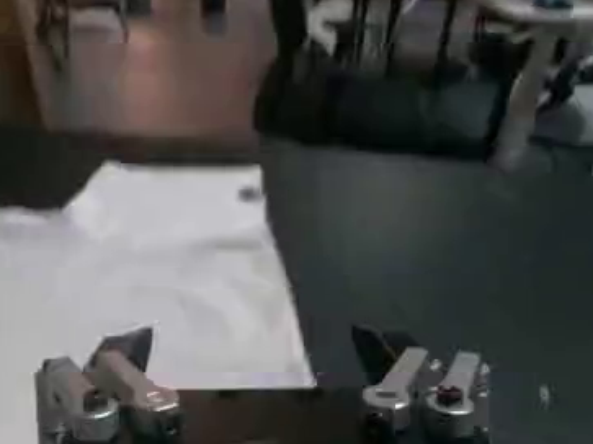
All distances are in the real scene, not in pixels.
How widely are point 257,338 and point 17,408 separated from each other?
169 millimetres

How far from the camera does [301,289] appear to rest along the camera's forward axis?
45.2 cm

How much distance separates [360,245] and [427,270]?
0.07m

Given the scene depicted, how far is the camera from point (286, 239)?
0.52 meters

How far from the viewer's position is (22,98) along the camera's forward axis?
1.15 metres

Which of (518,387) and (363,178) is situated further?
(363,178)

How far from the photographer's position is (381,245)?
20.53 inches

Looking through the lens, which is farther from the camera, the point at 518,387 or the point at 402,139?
the point at 402,139

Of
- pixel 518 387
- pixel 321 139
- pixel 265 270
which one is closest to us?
pixel 518 387

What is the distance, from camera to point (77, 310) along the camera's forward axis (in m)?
0.41

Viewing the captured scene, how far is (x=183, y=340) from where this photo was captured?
388 mm

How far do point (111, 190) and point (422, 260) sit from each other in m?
0.34

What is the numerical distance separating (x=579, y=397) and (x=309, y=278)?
0.21 m

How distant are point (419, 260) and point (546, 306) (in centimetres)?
10.6

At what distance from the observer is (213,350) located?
0.38 meters

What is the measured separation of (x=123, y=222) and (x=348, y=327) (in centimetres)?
25.2

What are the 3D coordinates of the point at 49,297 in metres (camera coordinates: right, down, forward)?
(-0.202, 0.062, 0.415)

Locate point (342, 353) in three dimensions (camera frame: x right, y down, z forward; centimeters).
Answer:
(3.2, 9.4, 39.3)

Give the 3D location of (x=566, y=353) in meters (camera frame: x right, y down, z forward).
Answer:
(0.193, 0.095, 0.412)

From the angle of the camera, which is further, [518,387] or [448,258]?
[448,258]

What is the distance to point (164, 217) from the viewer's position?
53.6 centimetres

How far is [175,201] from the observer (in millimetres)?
568

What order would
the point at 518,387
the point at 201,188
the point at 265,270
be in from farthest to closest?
the point at 201,188
the point at 265,270
the point at 518,387
